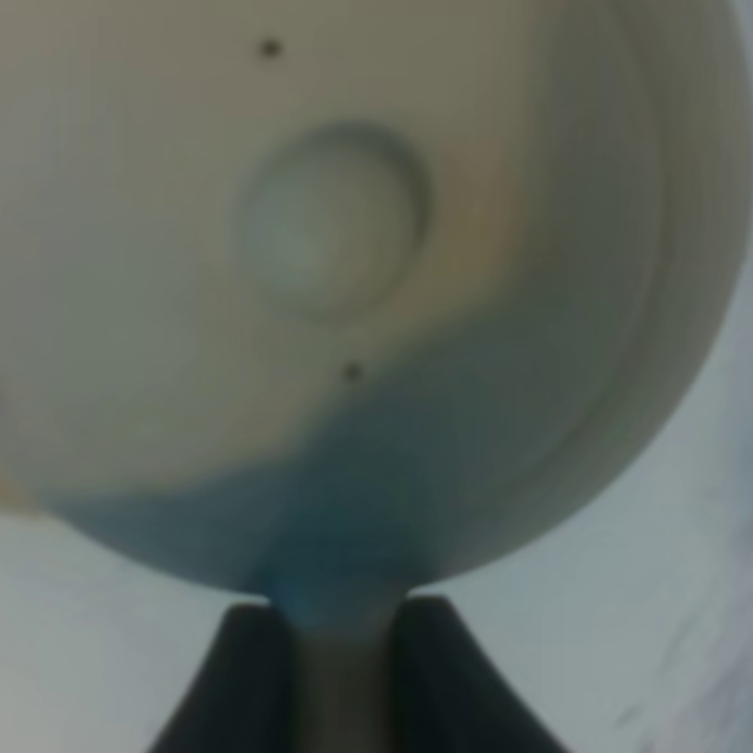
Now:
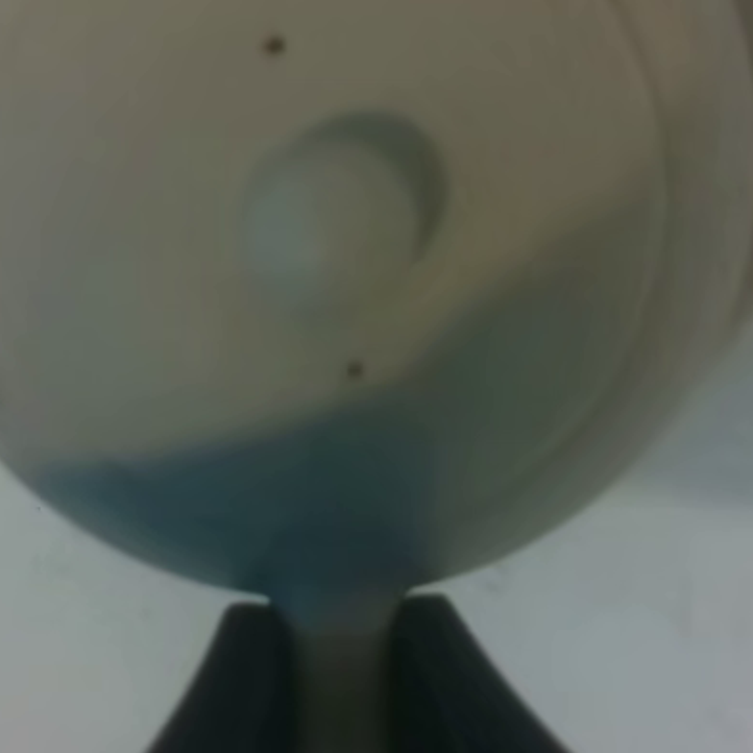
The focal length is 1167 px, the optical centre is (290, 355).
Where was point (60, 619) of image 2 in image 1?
out of view
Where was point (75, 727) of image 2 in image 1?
out of view
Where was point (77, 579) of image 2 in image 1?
out of view
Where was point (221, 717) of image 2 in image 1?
on the gripper
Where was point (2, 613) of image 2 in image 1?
out of view
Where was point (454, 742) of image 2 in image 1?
on the gripper
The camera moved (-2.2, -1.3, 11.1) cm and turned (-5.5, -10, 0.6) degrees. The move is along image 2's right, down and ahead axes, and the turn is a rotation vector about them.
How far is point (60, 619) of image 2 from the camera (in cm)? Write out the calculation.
Same point in image 1: out of view, so can't triangulate
Depth ≈ 19.0 cm
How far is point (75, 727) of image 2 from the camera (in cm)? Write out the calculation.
Same point in image 1: out of view, so can't triangulate
Depth ≈ 19.8 cm
